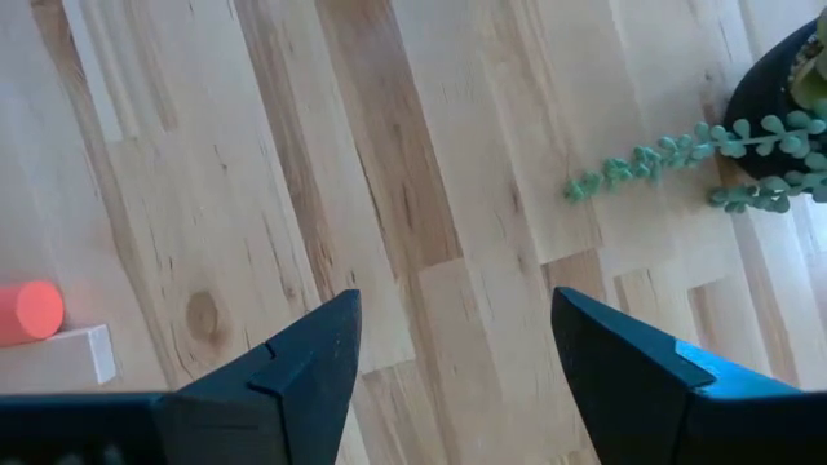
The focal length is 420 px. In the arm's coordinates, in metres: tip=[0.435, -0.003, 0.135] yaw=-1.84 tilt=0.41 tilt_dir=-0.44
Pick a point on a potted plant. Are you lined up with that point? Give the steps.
Potted plant: pixel (770, 133)
Spot straight below the gripper: (421, 272)
Gap right in the image ≈ 0.189 m
Gap up in the image ≈ 0.079 m
Image right, in the arm's axes = (cos(yaw), sin(yaw)) = (cos(-1.84), sin(-1.84)) = (-0.266, -0.964)
Image up, in the arm's axes = (-sin(yaw), cos(yaw)) = (0.964, -0.266)
Move = gap right × image right + gap up × image up = 0.189 × (-0.266, -0.964) + 0.079 × (0.964, -0.266) = (0.026, -0.203) m
Goal = tip + move = (0.435, -0.003) + (0.026, -0.203) = (0.461, -0.206) m
Distance to move = √(0.026² + (-0.203)²) = 0.205 m
Lined up (within 0.02 m)? 0.205 ≥ 0.02, so no
